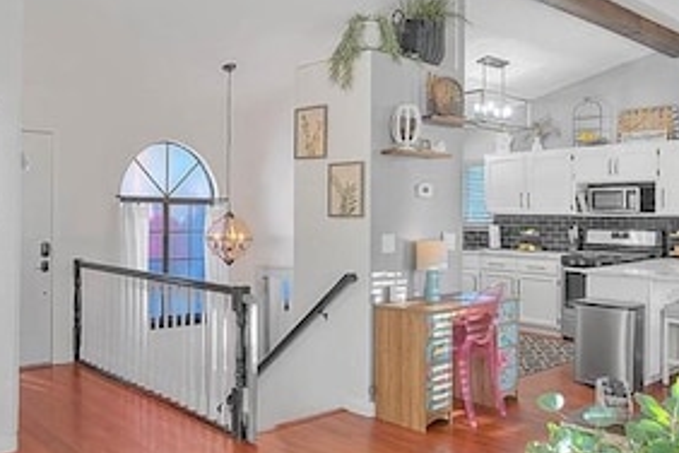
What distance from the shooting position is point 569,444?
163cm

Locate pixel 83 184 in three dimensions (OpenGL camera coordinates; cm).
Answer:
(-233, 38, -588)

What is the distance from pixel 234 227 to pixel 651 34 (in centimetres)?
398

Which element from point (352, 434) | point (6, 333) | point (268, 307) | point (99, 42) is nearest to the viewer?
point (6, 333)

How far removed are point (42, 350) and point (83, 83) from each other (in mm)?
2333

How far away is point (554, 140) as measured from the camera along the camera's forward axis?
8.50 metres

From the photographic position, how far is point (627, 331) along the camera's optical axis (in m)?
5.71

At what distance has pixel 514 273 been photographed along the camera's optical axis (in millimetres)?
8197

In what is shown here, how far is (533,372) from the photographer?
6.32 m

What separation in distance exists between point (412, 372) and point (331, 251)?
101cm

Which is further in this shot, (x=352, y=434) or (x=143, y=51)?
(x=143, y=51)

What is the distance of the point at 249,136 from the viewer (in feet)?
23.3

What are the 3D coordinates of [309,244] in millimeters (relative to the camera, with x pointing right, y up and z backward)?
(-263, -130, -5144)

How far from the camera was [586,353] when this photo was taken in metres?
5.87

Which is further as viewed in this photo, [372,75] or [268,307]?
[268,307]

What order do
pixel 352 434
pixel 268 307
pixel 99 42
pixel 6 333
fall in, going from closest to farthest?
pixel 6 333, pixel 352 434, pixel 99 42, pixel 268 307

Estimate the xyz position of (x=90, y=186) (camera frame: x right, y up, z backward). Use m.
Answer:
(-2.29, 0.36, -5.93)

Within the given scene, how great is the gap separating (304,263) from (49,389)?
7.01ft

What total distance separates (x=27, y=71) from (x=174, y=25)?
128 centimetres

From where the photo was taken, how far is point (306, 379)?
17.0ft

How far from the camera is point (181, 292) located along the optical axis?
235 inches

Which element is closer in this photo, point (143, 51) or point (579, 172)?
point (143, 51)

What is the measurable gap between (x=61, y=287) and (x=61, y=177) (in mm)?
976
